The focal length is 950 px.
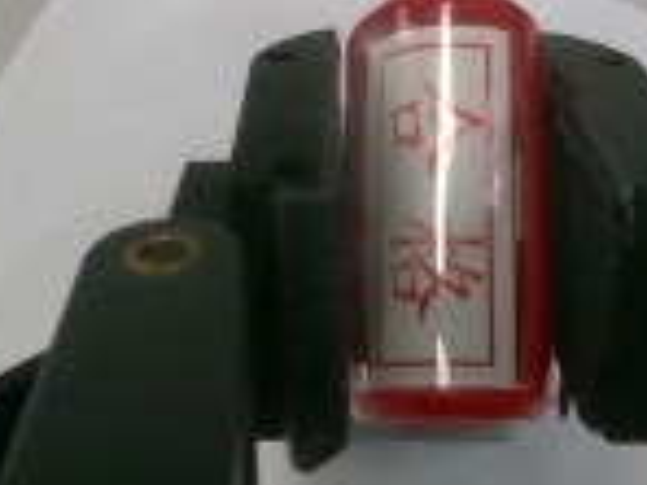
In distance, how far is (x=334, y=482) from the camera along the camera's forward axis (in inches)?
5.16

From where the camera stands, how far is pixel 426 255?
100 mm

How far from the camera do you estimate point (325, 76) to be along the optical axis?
4.07 inches

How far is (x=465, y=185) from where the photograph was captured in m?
0.101

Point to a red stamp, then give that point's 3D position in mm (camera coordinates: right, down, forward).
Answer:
(443, 207), at (13, -4, 100)

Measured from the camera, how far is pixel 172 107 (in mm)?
142

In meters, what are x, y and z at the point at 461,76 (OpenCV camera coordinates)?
(0.015, -0.018, 0.102)

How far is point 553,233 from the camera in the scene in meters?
0.101

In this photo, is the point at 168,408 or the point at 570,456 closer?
the point at 168,408

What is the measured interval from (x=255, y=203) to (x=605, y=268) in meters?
0.032

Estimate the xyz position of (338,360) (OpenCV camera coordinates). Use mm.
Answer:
(2, 11, 90)

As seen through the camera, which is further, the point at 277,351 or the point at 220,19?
the point at 220,19

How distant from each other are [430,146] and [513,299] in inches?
0.73

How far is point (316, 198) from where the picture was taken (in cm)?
8.4

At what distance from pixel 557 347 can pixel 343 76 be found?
1.54 inches

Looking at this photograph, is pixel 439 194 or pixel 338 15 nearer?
pixel 439 194

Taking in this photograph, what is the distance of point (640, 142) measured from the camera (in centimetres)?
8.7
